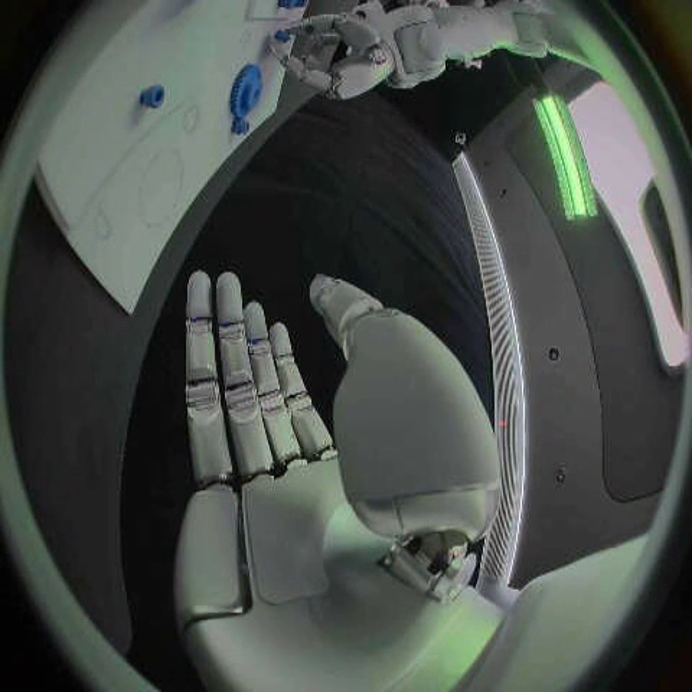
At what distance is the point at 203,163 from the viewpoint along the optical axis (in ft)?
0.525

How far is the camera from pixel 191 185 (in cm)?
15.7

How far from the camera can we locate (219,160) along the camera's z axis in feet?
0.625
